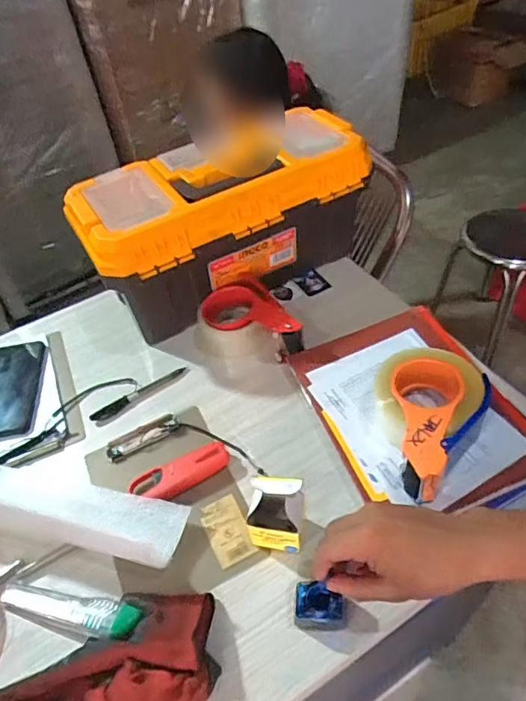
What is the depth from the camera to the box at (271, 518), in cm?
52.1
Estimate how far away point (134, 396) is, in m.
0.695
